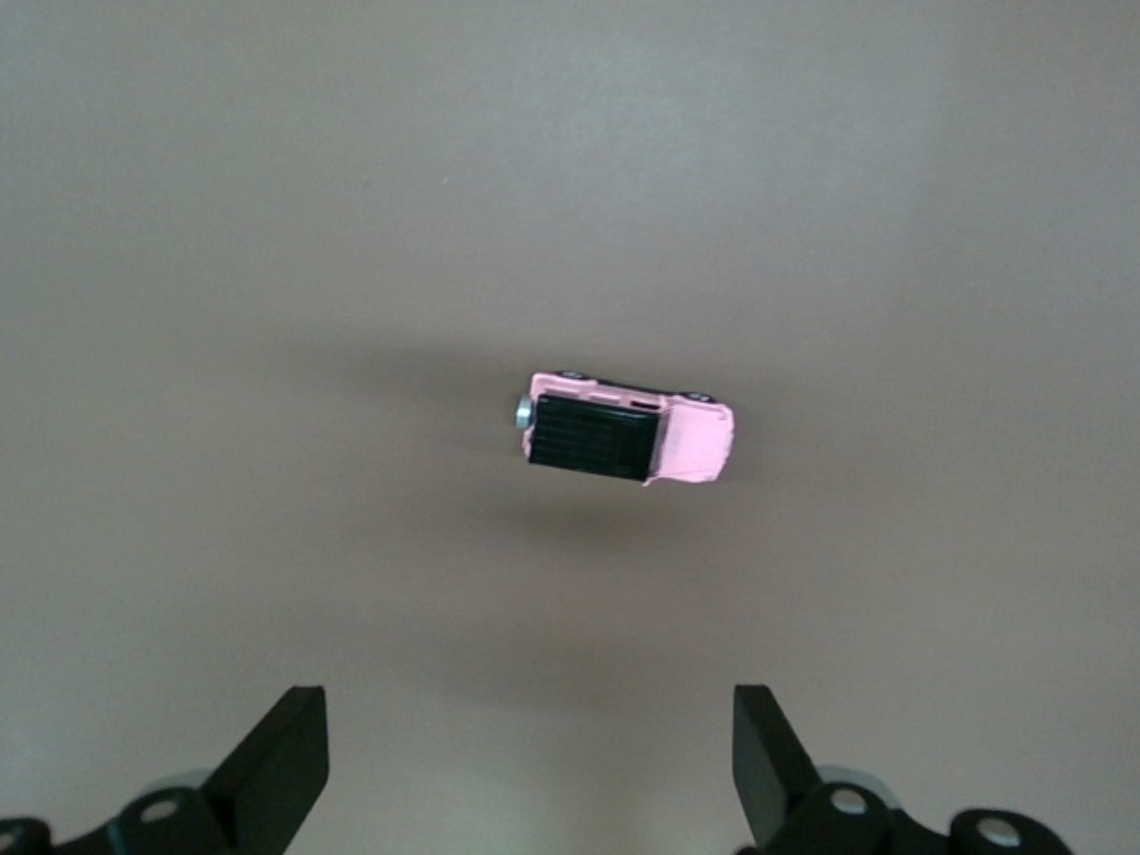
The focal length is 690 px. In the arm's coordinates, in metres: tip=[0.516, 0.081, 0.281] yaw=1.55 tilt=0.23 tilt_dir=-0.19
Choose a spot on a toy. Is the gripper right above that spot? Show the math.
Toy: at (592, 426)
Going straight down, the gripper lands at: (572, 414)
Error right in the picture ~ 0.010 m
Error up in the picture ~ -0.008 m
Picture right, in the arm's axes = (cos(yaw), sin(yaw)) = (cos(1.55), sin(1.55)) = (0.021, 1.000)
Picture up, in the arm's axes = (-sin(yaw), cos(yaw)) = (-1.000, 0.021)
Move = error right * picture right + error up * picture up = 0.010 * (0.021, 1.000) + (-0.008) * (-1.000, 0.021) = (0.008, 0.010) m
Target = tip + move = (0.516, 0.081) + (0.008, 0.010) = (0.524, 0.091) m
Length of the move = sqrt(0.008**2 + 0.010**2) = 0.013 m
Lined up (within 0.02 m)? 0.013 < 0.02, so yes
